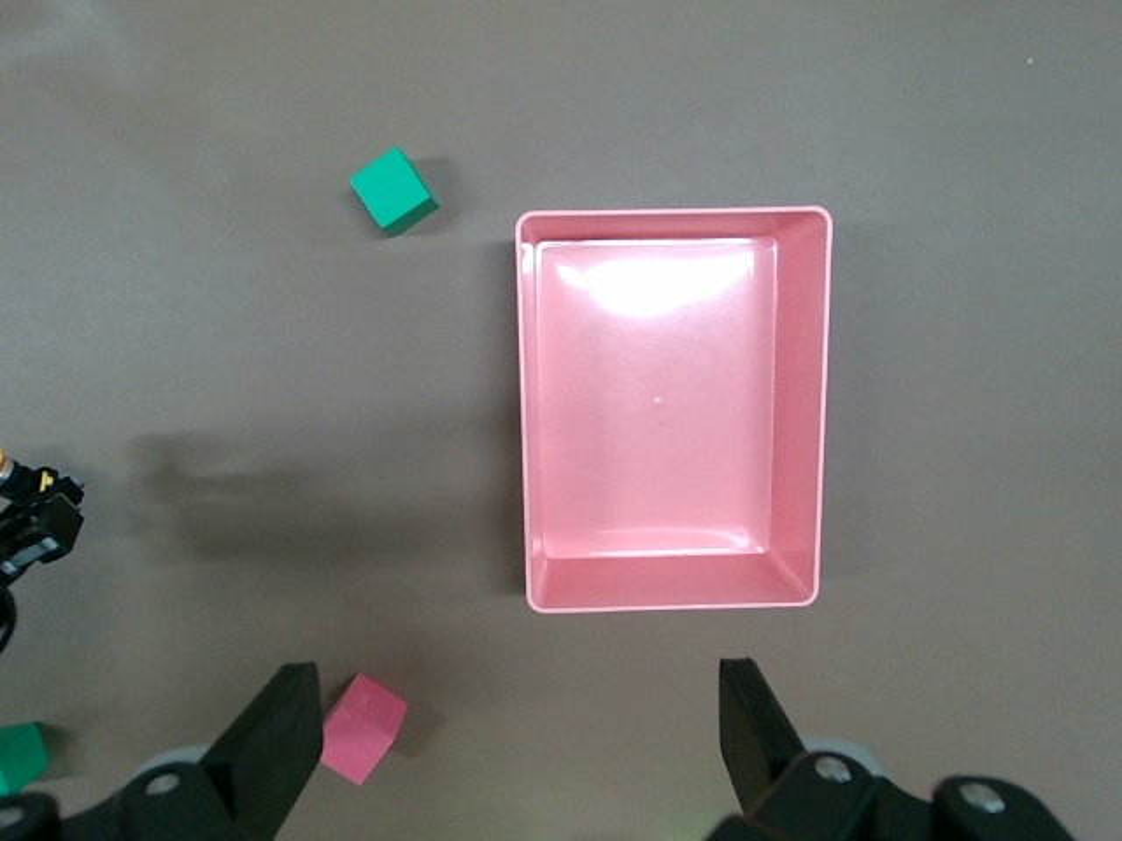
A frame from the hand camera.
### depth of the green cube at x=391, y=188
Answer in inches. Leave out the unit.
21.8

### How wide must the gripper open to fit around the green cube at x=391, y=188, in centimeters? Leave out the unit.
5.0

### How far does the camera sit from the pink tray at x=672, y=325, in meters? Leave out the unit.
0.620

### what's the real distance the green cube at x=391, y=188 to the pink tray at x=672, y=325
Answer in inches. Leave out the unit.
10.6

